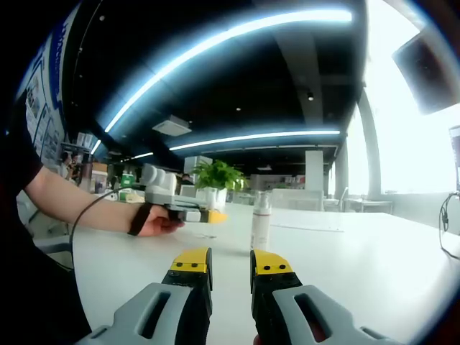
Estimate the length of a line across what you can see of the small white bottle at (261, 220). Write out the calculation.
Actual span ≈ 3.2 cm
Opposite edges: (252, 220), (270, 221)
Span in pixels = √((270 − 252)² + (221 − 220)²) = 18 px
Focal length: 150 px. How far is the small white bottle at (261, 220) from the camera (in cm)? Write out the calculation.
Distance from the camera = focal length × actual span / span in pixels = 150 × 3.2 / 18 = 26.7 cm
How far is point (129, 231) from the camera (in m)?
0.25
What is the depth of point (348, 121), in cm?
302.7
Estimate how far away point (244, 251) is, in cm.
28.4
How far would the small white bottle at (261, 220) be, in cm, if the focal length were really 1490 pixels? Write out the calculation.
Distance from the camera = focal length × actual span / span in pixels = 1490 × 3.2 / 18 = 264.9 cm
